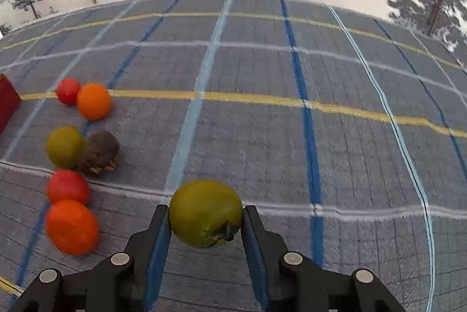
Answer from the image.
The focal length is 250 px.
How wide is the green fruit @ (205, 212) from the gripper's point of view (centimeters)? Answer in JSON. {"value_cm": 3.4}
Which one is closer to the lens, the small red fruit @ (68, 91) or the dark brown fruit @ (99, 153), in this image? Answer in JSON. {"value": "dark brown fruit"}
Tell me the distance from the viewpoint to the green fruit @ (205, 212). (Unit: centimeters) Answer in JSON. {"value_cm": 10.5}
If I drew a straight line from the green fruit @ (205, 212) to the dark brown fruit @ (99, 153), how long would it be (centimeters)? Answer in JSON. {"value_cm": 10.6}
